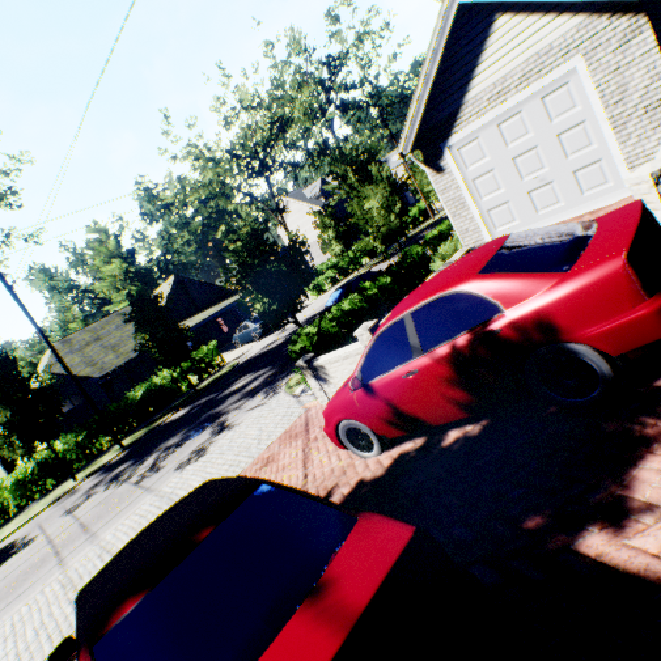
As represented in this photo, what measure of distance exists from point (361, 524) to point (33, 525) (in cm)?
1923

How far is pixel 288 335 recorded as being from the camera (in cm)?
2511

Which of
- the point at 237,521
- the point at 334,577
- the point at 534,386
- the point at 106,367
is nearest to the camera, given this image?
the point at 334,577

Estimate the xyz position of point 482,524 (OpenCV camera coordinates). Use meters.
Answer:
(1.22, 1.57, 3.45)

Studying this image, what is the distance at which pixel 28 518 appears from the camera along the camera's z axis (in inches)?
664

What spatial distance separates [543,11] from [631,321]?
891 centimetres

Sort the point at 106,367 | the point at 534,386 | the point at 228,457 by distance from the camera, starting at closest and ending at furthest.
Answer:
the point at 534,386
the point at 228,457
the point at 106,367

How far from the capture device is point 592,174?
996cm

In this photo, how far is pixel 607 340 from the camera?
3.53 metres

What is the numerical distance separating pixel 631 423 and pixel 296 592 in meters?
2.92

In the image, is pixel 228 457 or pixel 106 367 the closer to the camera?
pixel 228 457

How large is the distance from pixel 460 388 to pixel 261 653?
3304mm

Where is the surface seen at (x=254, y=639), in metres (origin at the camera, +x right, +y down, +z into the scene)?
(-0.35, 1.42, 1.90)

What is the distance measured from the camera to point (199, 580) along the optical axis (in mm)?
2250

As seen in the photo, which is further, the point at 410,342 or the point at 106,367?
the point at 106,367

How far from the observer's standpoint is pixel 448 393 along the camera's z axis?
4.69 m

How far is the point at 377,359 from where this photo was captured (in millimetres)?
5290

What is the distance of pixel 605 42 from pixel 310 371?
30.6 ft

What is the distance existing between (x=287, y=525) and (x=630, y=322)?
118 inches

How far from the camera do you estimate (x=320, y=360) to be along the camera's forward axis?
10406mm

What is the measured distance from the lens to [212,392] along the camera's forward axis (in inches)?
852

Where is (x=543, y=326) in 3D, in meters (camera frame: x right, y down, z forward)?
(1.86, -0.03, 3.76)

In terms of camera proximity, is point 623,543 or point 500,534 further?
point 500,534
